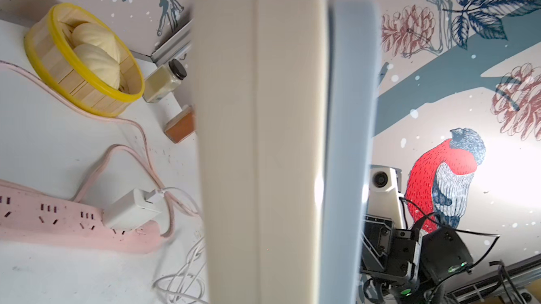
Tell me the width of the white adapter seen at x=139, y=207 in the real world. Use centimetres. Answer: Just about 4.8 centimetres.
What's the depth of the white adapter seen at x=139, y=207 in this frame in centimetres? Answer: It's about 34.0 centimetres away.
